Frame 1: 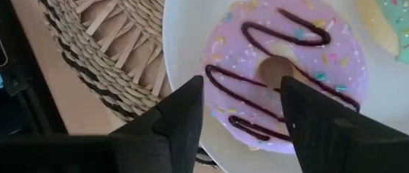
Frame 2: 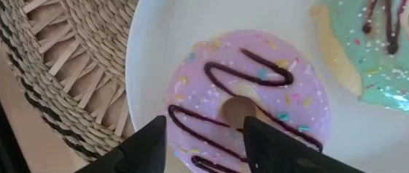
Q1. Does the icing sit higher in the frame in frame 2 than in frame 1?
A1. no

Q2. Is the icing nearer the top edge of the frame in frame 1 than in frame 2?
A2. yes

